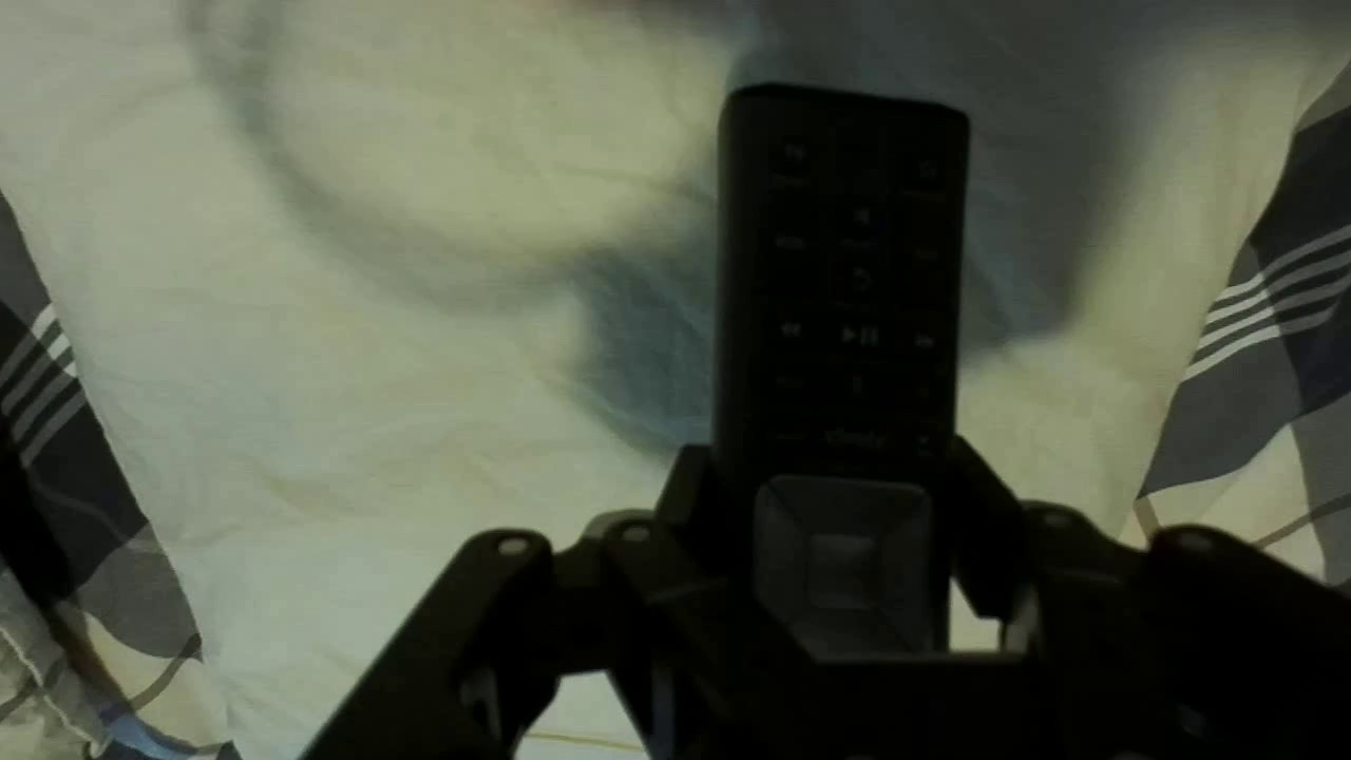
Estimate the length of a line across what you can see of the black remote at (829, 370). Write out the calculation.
Actual size ≈ 4.4 cm
Opposite edges: (714, 365), (954, 376)
Apparent size = √((954 - 714)² + (376 - 365)²) = 240 px
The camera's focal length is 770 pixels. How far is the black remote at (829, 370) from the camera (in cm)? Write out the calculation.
Distance = focal length × actual size / apparent size = 770 × 4.4 / 240 = 14.1 cm
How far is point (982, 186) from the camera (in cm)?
22.3
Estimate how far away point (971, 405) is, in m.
0.26
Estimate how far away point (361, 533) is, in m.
0.31
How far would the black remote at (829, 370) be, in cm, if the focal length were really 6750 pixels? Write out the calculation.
Distance = focal length × actual size / apparent size = 6750 × 4.4 / 240 = 123.8 cm
